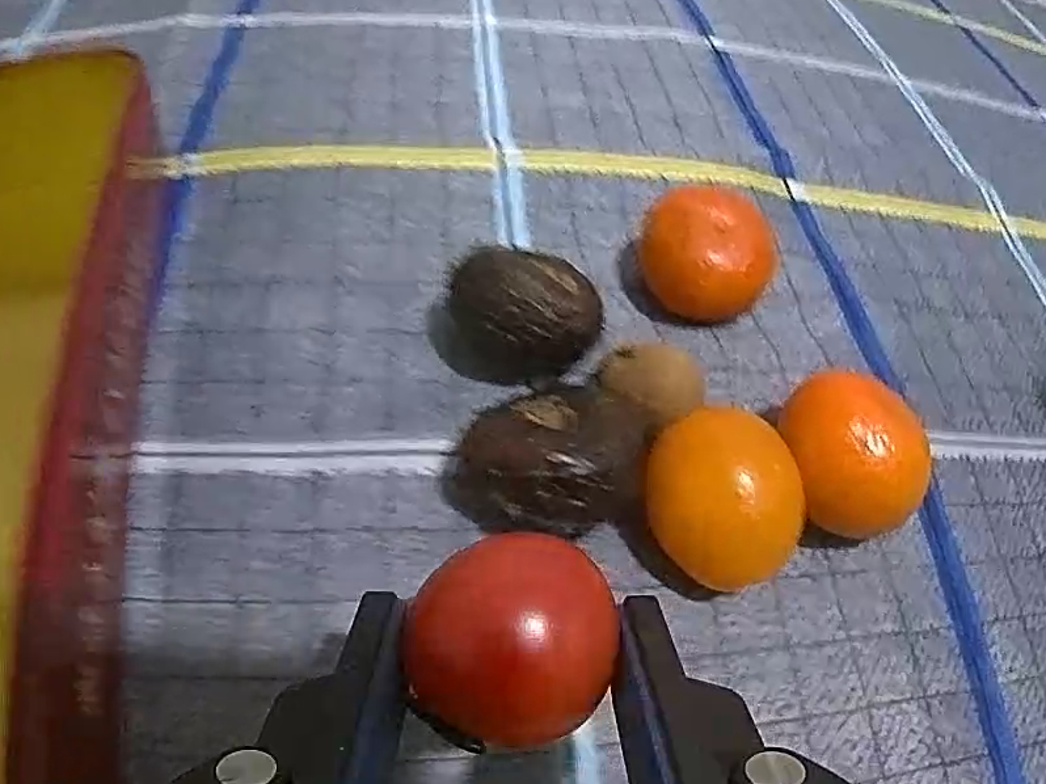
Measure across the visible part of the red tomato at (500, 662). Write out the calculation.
Actual size ≈ 3.0 cm
Edges: (465, 733), (562, 540)
Size in pixels = √((562 - 465)² + (733 - 540)²) = 216 px
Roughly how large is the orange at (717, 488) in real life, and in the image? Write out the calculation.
Actual size ≈ 3.7 cm
Edges: (674, 424), (773, 572)
Size in pixels = √((773 - 674)² + (572 - 424)²) = 178 px
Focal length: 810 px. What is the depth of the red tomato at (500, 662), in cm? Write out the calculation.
Depth = focal length × actual size / size in pixels = 810 × 3.0 / 216 = 11.2 cm
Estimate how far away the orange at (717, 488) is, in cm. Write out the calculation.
Depth = focal length × actual size / size in pixels = 810 × 3.7 / 178 = 16.8 cm
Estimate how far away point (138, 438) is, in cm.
18.0
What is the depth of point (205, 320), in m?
0.203
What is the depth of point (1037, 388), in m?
0.223
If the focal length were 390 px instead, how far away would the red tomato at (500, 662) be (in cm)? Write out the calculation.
Depth = focal length × actual size / size in pixels = 390 × 3.0 / 216 = 5.4 cm
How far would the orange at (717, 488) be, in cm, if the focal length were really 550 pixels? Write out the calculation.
Depth = focal length × actual size / size in pixels = 550 × 3.7 / 178 = 11.4 cm
